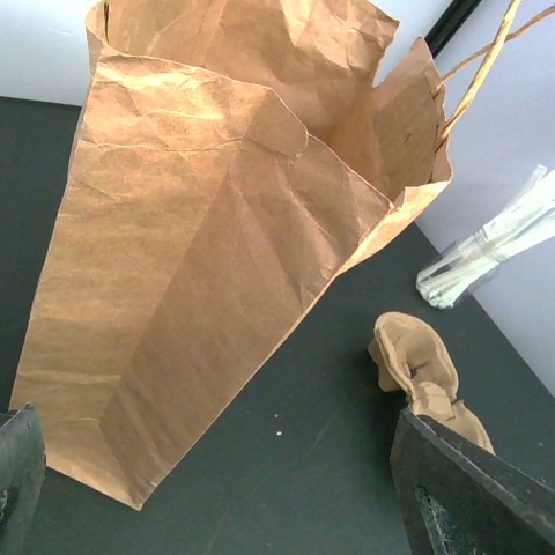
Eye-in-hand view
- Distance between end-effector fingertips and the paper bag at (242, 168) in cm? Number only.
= 10.5
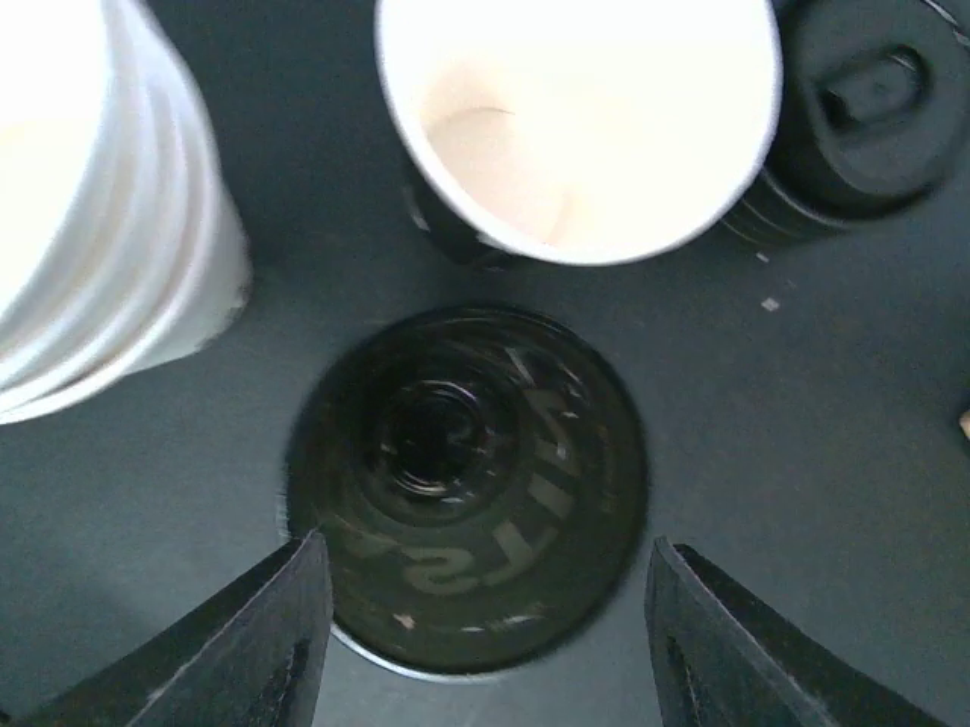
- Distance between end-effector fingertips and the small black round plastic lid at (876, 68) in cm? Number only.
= 20.7
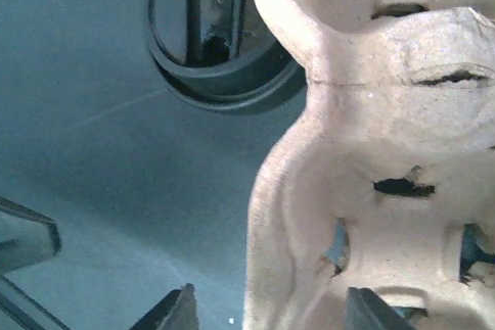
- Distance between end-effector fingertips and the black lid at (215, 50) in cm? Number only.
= 11.2
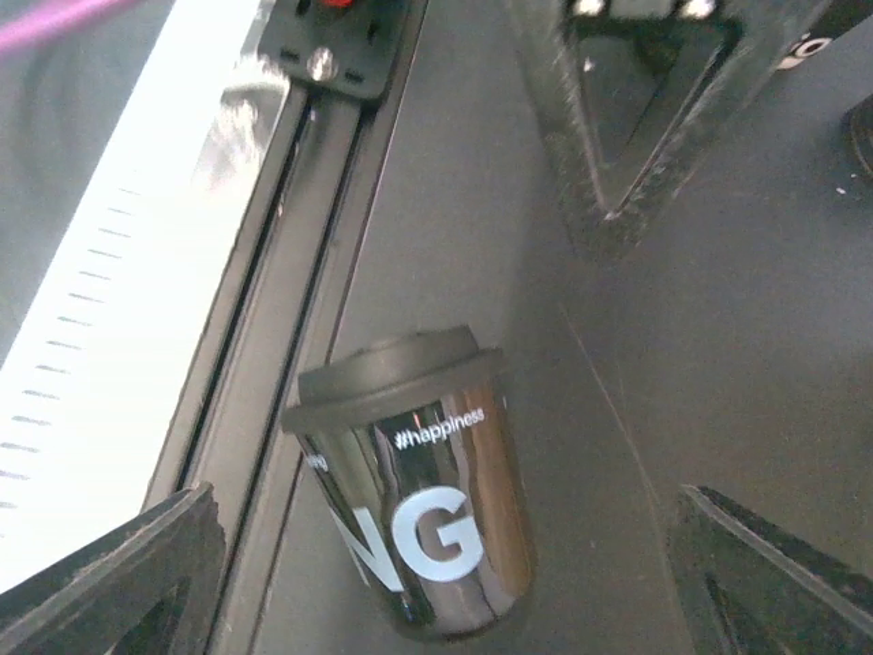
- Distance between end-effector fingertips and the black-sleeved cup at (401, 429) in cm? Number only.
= 7.1
